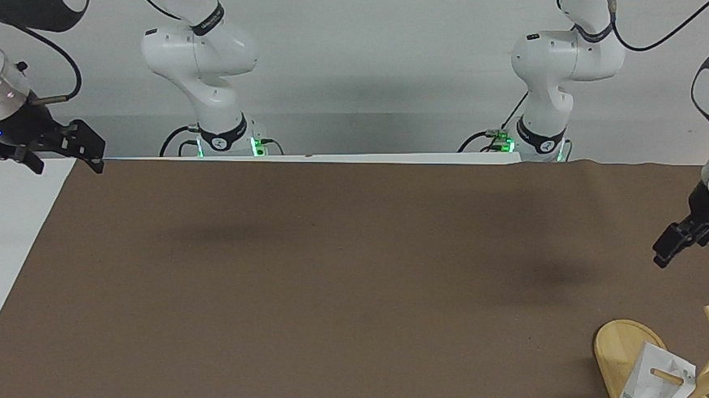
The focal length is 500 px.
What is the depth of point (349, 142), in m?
1.995
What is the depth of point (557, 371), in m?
0.932
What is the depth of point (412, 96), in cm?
183.2
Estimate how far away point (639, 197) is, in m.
1.193
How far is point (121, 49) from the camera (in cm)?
162.2
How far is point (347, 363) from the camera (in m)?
0.934
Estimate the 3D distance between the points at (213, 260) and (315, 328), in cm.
28.3
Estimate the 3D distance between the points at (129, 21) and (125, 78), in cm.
22.7
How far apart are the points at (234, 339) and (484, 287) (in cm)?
51.2
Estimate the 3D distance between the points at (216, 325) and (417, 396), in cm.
41.1
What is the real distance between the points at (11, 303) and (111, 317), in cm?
20.8
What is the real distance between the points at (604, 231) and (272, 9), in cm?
117.1
